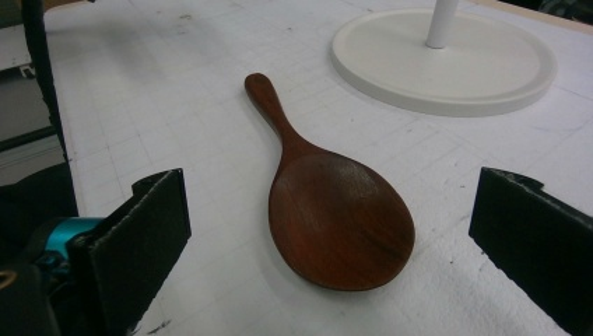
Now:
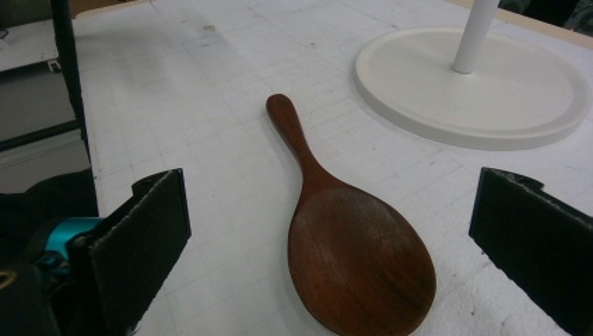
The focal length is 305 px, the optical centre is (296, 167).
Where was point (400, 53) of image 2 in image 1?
[376, 33]
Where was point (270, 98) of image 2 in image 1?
[248, 77]
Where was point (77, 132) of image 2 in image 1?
[52, 137]
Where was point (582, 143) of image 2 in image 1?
[550, 107]
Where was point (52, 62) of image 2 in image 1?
[25, 67]
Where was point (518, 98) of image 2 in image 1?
[489, 69]
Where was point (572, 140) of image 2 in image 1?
[541, 105]
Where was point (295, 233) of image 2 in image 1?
[276, 197]
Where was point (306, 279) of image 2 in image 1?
[288, 238]
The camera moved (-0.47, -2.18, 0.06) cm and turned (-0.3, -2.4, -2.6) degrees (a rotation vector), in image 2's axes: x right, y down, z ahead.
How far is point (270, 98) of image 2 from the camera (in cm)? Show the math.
In image 1: (248, 77)
Lens distortion: small
Without the rotation = (248, 77) rotated by (0.3, 2.4, 2.6) degrees = (265, 74)
Disparity in y = 74 - 98 = -24 px
Pixels from centre = 74 - 167 = -93 px
Depth = (focal length × move down - pixels from centre × move ahead) / disparity = (305 × (-2.18) - (-93) × 0.06) / (-24) = (-664.9 - (-5.58)) / (-24) = -659.32 / (-24) = 27.5 cm
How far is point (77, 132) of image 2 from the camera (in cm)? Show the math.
In image 1: (52, 137)
Lens distortion: small
Without the rotation = (52, 137) rotated by (0.3, 2.4, 2.6) degrees = (74, 126)
Disparity in y = 126 - 132 = -6 px, too small to triangulate
Depth ≈ 121.2 cm
